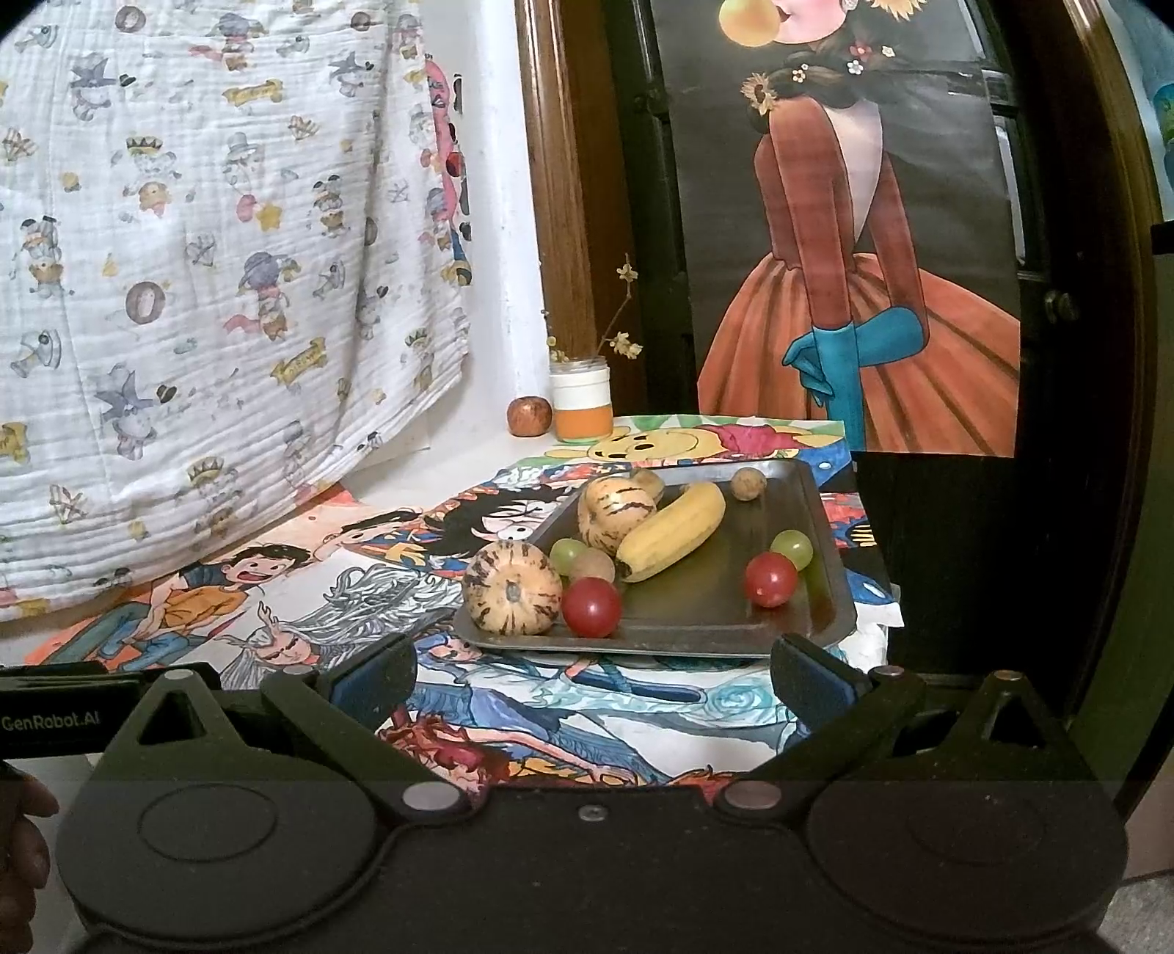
Should the camera pan left to bring the girl poster at 845,210 to the centre of the shot? -> no
If both were identical tools, which would look larger to this wrist camera, the banana at 674,531 or the brown round fruit at 532,415? -> the banana
Taking x as the pixel column, increasing rightward, which object would argmax over x return: the brown round fruit at 532,415 or the girl poster at 845,210? -> the girl poster
